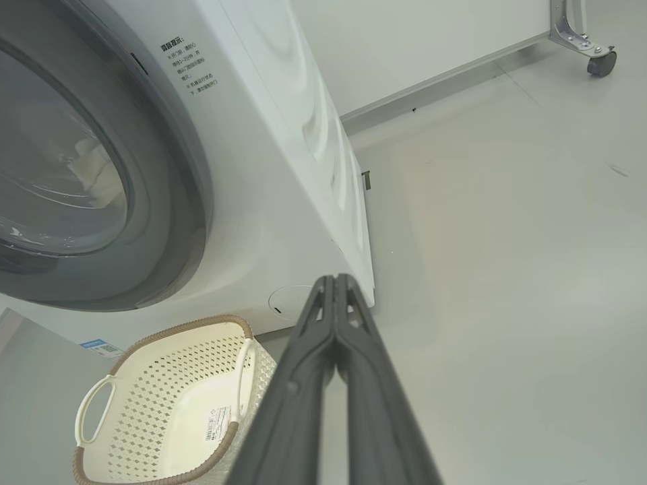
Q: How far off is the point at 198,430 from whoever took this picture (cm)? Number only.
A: 58.2
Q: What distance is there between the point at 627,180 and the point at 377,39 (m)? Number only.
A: 0.629
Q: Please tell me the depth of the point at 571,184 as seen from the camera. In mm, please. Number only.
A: 602
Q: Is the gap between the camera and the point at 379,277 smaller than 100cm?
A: yes
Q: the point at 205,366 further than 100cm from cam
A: no
